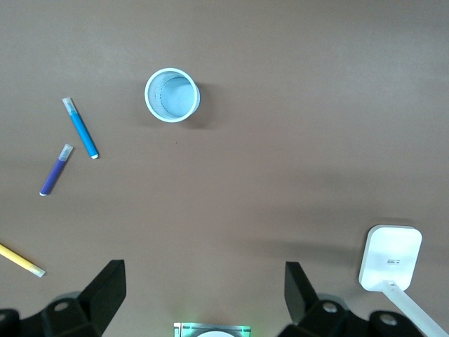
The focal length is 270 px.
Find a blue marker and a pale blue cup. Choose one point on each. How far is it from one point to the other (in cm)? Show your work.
Blue marker: at (67, 102), depth ≈ 55.3 cm
Pale blue cup: at (172, 93), depth ≈ 55.0 cm
Gap in the image plane ≈ 21.7 cm
Depth gap = 55.3 - 55.0 = 0.3 cm
Total distance = √(gap in the image plane² + depth gap²) = √(21.7² + 0.3²) = 21.7 cm
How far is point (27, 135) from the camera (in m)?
0.574
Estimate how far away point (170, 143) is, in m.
0.578
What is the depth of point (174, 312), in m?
0.677
